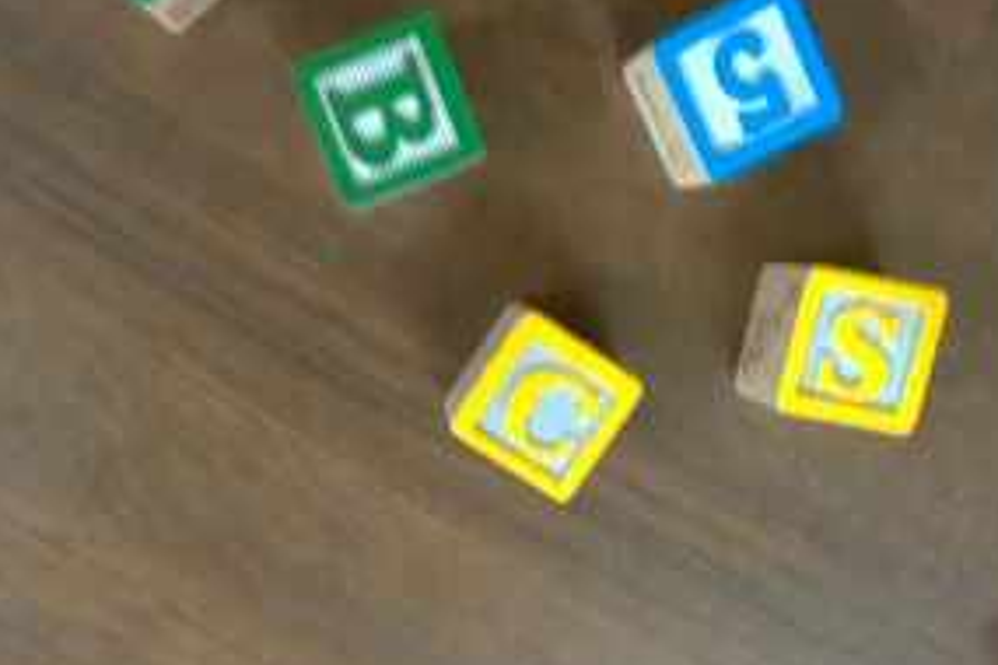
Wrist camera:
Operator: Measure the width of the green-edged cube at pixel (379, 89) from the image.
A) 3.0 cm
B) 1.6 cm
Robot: A
